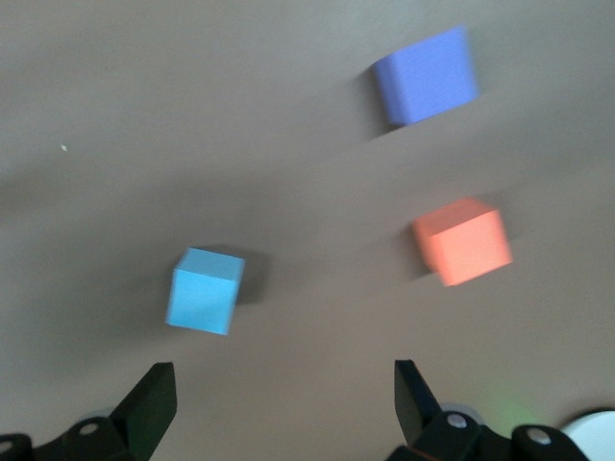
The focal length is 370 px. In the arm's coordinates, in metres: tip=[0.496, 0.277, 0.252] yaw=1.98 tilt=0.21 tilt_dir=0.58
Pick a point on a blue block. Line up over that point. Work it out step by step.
Blue block: pixel (426, 79)
Going straight down, the gripper lands at: (289, 214)
Error right in the image ≈ 0.118 m
Error up in the image ≈ 0.131 m
Image right, in the arm's axes = (cos(yaw), sin(yaw)) = (cos(1.98), sin(1.98)) = (-0.398, 0.917)
Image up, in the arm's axes = (-sin(yaw), cos(yaw)) = (-0.917, -0.398)
Move = error right × image right + error up × image up = 0.118 × (-0.398, 0.917) + 0.131 × (-0.917, -0.398) = (-0.167, 0.056) m
Goal = tip + move = (0.496, 0.277) + (-0.167, 0.056) = (0.329, 0.333) m
Distance to move = √((-0.167)² + 0.056²) = 0.176 m
Already lined up (within 0.02 m)? 0.176 ≥ 0.02, so no
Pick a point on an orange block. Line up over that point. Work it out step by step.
Orange block: pixel (459, 235)
Going straight down, the gripper lands at: (289, 214)
Error right in the image ≈ 0.165 m
Error up in the image ≈ -0.009 m
Image right, in the arm's axes = (cos(yaw), sin(yaw)) = (cos(1.98), sin(1.98)) = (-0.398, 0.917)
Image up, in the arm's axes = (-sin(yaw), cos(yaw)) = (-0.917, -0.398)
Move = error right × image right + error up × image up = 0.165 × (-0.398, 0.917) + (-0.009) × (-0.917, -0.398) = (-0.057, 0.155) m
Goal = tip + move = (0.496, 0.277) + (-0.057, 0.155) = (0.439, 0.432) m
Distance to move = √((-0.057)² + 0.155²) = 0.165 m
Already lined up (within 0.02 m)? 0.165 ≥ 0.02, so no
